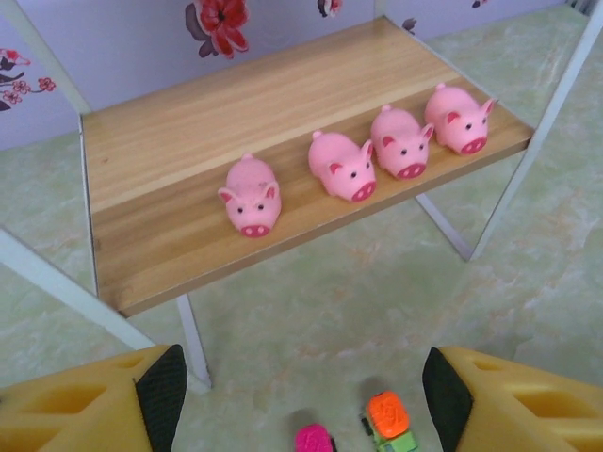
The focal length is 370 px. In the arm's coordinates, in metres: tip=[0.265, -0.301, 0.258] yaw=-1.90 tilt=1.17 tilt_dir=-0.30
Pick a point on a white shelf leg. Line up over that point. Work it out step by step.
White shelf leg: at (17, 256)
Spot straight below the gripper: below the picture
Error right in the picture ≈ -0.112 m
Error up in the picture ≈ 0.040 m
Picture right, in the arm's axes = (cos(yaw), sin(yaw)) = (cos(-1.90), sin(-1.90)) = (-0.323, -0.946)
Picture up, in the arm's axes = (-sin(yaw), cos(yaw)) = (0.946, -0.323)
Move = error right × picture right + error up × picture up = -0.112 × (-0.323, -0.946) + 0.040 × (0.946, -0.323) = (0.074, 0.093) m
Target = tip + move = (0.265, -0.301) + (0.074, 0.093) = (0.339, -0.208) m
Length of the move = √(0.074² + 0.093²) = 0.119 m
Lined up to begin with (within 0.02 m)? 0.119 ≥ 0.02, so no
